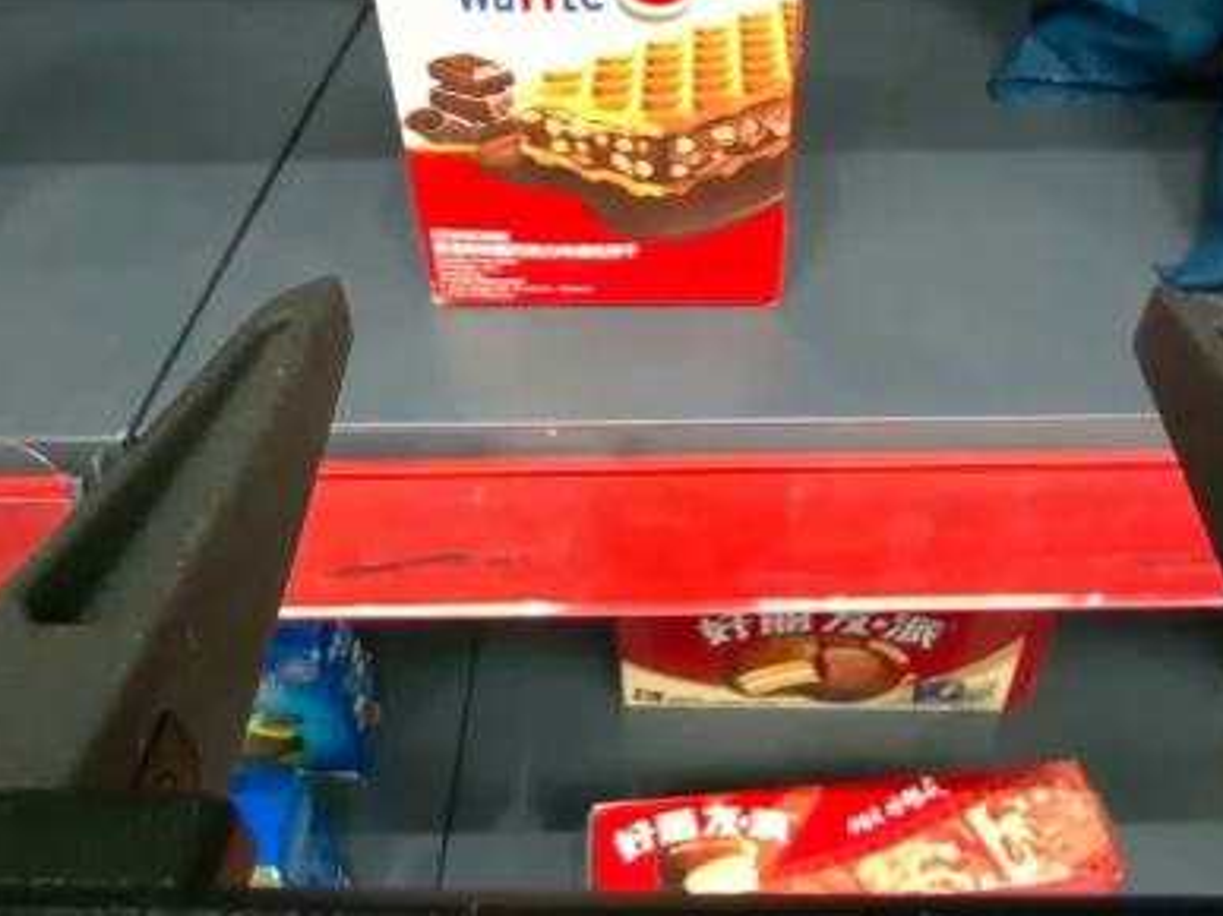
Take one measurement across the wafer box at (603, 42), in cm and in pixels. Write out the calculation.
Real span ≈ 10.6 cm
Opposite edges: (383, 42), (801, 42)
Apparent span = 801 − 383 = 418 px
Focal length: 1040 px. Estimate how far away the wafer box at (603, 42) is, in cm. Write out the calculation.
Distance = focal length × real span ÷ apparent span = 1040 × 10.6 ÷ 418 = 26.4 cm
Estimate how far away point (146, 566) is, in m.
0.081
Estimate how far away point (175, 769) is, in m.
0.078
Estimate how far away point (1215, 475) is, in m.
0.108
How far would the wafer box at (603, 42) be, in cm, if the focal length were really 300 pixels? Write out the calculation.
Distance = focal length × real span ÷ apparent span = 300 × 10.6 ÷ 418 = 7.6 cm
